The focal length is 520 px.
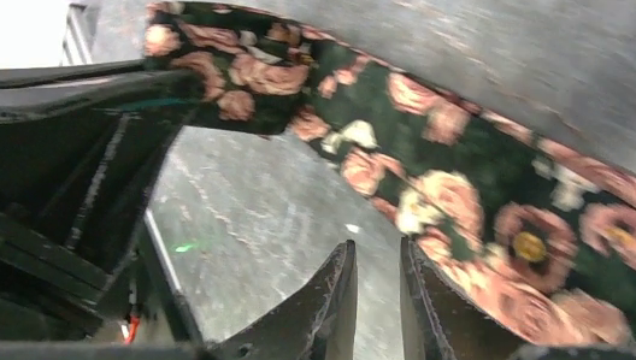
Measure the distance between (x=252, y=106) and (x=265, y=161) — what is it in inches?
2.12

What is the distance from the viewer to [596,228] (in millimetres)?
123

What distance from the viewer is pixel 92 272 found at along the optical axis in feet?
0.541

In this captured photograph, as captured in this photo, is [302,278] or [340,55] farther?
[302,278]

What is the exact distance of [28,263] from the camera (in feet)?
0.480

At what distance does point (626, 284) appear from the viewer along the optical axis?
0.116 m

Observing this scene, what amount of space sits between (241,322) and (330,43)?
0.163 meters

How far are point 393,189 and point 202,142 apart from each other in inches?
6.85

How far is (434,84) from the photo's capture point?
0.586 feet

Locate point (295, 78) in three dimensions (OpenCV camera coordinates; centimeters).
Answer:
(-0.8, -4.2, 22.1)

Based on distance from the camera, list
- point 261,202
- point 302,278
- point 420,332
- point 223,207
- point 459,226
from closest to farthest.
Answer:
point 420,332
point 459,226
point 302,278
point 261,202
point 223,207

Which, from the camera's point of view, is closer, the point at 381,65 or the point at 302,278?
the point at 381,65

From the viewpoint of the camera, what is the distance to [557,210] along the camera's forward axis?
132 mm

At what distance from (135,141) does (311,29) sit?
0.297 ft

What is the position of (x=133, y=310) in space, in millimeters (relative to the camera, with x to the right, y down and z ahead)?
(-133, 95, 394)

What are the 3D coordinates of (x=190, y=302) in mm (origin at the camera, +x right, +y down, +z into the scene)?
(-82, 81, 351)

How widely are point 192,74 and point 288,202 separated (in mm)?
81

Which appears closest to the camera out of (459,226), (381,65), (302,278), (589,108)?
(589,108)

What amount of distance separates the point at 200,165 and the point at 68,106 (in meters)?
0.178

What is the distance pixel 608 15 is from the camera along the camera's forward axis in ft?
0.424

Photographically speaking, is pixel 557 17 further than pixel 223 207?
No

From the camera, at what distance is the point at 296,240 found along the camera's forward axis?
0.817 ft

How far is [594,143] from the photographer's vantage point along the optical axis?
13.3 centimetres
